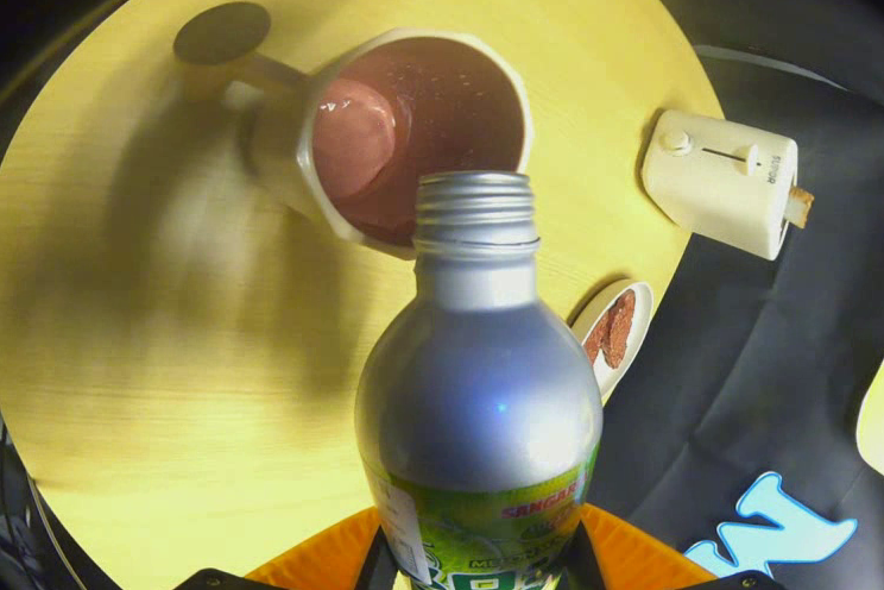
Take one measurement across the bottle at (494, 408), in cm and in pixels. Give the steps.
Physical size ~ 6.0 cm
Opposite edges: (361, 377), (600, 433)
Size in the image = sqrt((600 - 361)**2 + (433 - 377)**2) = 245 px
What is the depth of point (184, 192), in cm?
14.4
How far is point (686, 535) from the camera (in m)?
0.581
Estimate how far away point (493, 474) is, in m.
0.078
